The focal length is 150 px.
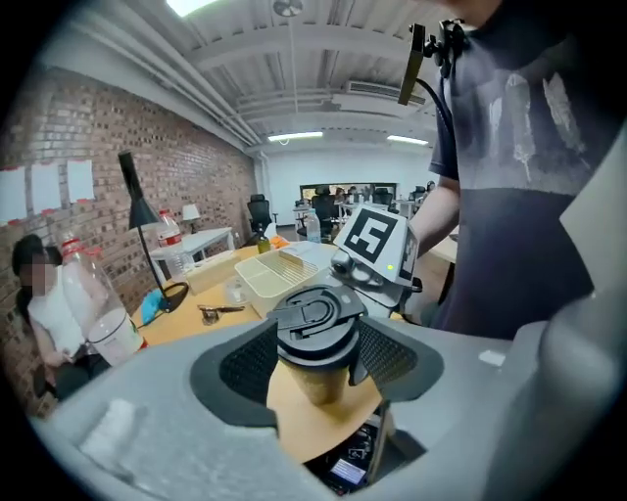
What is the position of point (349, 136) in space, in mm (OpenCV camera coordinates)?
(931, -3069, 3497)

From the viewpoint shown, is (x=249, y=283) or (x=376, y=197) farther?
(x=376, y=197)

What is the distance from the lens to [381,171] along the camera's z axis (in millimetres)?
4176

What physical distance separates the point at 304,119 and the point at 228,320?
13.244 ft

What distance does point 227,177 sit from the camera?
103.12 inches

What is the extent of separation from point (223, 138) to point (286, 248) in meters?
3.21

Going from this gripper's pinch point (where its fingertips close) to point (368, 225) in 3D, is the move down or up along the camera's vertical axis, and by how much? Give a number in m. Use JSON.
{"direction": "up", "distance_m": 0.077}

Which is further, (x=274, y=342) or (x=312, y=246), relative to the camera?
(x=312, y=246)

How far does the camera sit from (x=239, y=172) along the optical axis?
3135mm

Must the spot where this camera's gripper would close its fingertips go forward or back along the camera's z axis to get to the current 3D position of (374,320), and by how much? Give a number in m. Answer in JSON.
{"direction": "back", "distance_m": 0.027}

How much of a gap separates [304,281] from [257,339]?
232mm

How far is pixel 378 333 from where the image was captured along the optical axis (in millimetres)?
71

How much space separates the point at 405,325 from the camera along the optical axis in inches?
2.72

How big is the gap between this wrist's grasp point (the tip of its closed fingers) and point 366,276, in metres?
0.07

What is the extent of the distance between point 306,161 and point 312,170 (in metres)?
0.32

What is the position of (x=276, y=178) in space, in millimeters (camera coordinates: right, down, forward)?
(-1174, -2066, 4161)

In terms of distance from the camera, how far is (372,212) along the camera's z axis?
6.24 inches

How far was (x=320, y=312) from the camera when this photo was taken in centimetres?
12.2

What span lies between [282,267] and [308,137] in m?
4.30

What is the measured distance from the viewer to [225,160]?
249.1cm

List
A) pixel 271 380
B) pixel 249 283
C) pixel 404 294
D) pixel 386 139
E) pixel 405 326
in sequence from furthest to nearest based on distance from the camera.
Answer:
pixel 386 139 → pixel 249 283 → pixel 271 380 → pixel 404 294 → pixel 405 326

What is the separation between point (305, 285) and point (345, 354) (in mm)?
207

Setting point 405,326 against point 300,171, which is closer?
point 405,326

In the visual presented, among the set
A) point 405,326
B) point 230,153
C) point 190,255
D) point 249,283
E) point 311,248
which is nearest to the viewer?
point 405,326

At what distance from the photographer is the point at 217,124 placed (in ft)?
6.42

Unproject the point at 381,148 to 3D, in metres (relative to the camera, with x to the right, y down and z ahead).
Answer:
(1.950, -2.926, 3.695)

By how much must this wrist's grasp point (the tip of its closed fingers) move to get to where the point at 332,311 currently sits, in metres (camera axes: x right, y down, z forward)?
(0.007, 0.002, 0.010)
